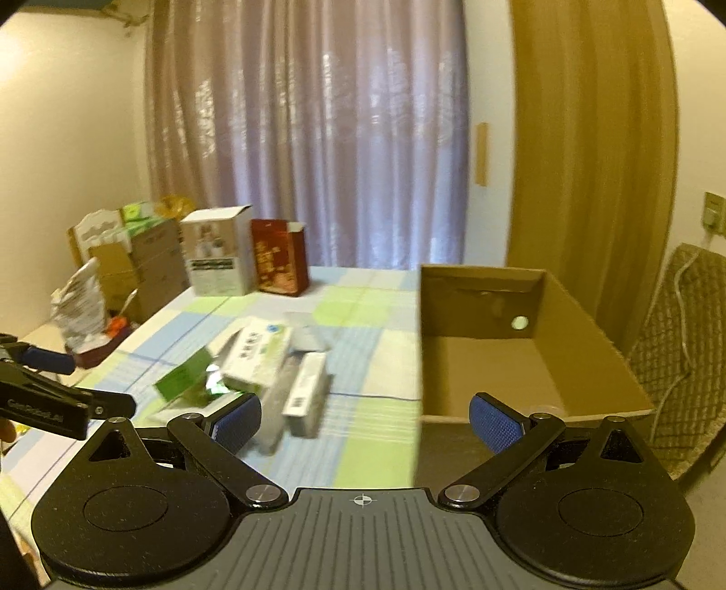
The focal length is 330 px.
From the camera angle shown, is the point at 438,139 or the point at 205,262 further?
the point at 438,139

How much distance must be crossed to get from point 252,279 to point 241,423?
689 mm

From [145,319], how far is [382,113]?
1385mm

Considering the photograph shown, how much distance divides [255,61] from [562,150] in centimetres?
147.9

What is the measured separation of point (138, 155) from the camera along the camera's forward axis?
161.0cm

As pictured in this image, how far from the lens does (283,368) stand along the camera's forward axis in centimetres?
44.8

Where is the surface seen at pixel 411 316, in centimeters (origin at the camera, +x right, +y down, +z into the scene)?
(9.2, 0.2, 63.8)

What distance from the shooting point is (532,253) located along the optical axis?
760 millimetres

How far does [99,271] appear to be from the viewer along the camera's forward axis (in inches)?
42.40

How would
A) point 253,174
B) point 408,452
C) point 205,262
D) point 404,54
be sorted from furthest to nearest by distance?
point 253,174 > point 404,54 > point 205,262 > point 408,452

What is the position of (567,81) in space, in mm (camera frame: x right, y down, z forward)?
(479, -546, 543)

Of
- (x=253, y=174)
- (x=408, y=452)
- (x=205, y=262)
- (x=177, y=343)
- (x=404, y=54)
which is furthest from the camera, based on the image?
(x=253, y=174)

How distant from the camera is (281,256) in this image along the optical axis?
68.1 centimetres

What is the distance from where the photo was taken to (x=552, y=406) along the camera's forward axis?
15.65 inches

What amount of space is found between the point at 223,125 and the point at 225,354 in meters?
1.556

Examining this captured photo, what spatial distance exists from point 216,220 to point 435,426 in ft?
2.022

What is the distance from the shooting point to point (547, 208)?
702mm

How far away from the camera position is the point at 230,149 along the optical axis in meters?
1.532

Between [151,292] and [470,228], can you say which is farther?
[470,228]

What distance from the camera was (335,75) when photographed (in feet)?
4.332

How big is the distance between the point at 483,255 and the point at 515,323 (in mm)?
597

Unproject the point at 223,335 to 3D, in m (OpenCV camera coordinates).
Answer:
(-0.257, 0.037, 0.590)

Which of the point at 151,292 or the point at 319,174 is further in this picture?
the point at 319,174
